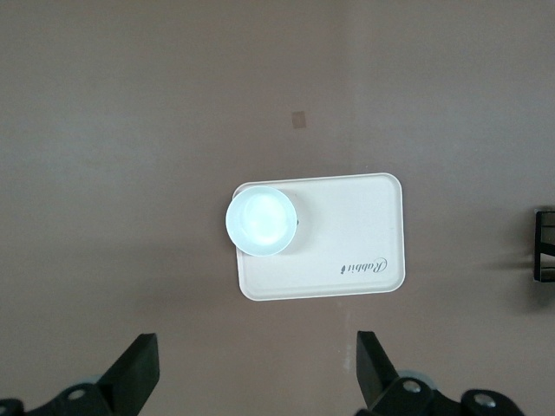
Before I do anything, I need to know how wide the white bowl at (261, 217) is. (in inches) around 4.8 in
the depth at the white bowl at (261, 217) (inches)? around 23.5 in
